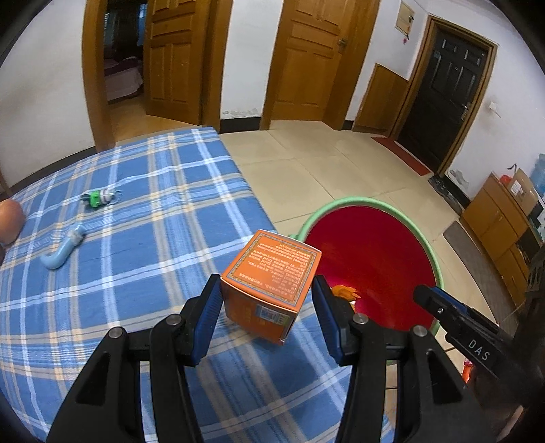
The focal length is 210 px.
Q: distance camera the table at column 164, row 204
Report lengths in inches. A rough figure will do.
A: approximately 9in
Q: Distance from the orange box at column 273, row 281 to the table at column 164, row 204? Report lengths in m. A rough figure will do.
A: approximately 0.18m
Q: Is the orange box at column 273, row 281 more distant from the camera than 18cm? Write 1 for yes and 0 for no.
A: 0
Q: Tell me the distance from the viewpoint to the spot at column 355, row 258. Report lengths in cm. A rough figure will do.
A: approximately 40cm
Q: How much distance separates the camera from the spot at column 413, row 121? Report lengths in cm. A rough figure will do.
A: approximately 203cm
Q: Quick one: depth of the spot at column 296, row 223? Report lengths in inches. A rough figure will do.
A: approximately 40in
